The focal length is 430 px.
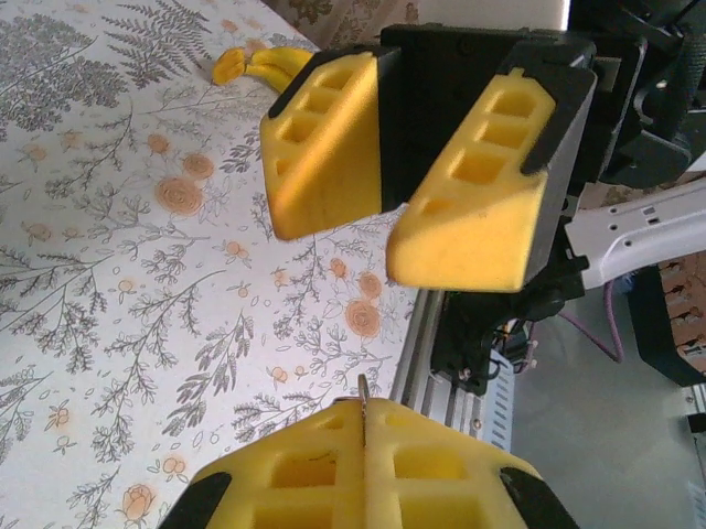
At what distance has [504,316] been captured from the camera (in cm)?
43.3

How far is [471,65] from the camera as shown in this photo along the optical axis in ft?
0.456

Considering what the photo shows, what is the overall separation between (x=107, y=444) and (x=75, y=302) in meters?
0.098

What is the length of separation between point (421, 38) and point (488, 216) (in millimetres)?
82

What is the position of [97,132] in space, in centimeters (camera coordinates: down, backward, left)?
(-11.2, -36.0, 21.9)

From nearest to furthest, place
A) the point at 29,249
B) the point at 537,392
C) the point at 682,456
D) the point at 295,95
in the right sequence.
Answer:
the point at 295,95
the point at 29,249
the point at 537,392
the point at 682,456

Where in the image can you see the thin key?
(363,388)

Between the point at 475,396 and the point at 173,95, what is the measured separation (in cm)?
43.6

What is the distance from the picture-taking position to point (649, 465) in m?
0.566

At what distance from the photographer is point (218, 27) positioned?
0.504 m

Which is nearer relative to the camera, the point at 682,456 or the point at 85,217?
the point at 85,217

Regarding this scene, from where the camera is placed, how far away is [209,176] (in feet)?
1.313

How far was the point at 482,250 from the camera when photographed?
0.100m

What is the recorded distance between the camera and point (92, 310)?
0.297 m

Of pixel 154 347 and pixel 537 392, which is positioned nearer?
pixel 154 347

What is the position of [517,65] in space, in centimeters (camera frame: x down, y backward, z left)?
(-5.5, -11.7, -4.4)

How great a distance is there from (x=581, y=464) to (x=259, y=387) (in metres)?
0.399

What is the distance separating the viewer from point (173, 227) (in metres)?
0.358
